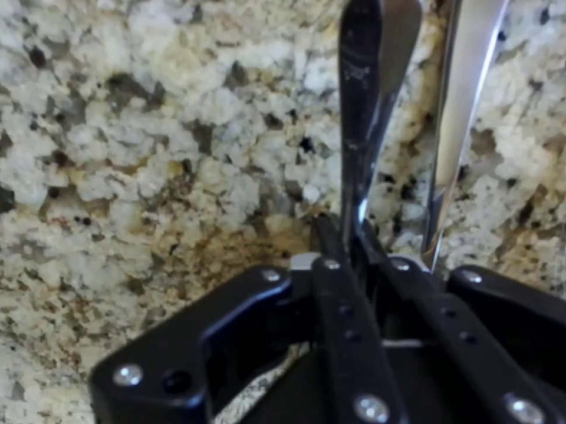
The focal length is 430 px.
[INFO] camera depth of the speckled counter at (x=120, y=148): 164 millimeters
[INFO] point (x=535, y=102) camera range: 157 millimeters
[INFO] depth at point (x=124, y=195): 171 millimeters
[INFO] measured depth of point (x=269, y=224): 177 millimeters
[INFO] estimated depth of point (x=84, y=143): 163 millimeters
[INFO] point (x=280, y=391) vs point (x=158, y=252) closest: point (x=280, y=391)
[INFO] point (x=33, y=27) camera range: 146 millimeters
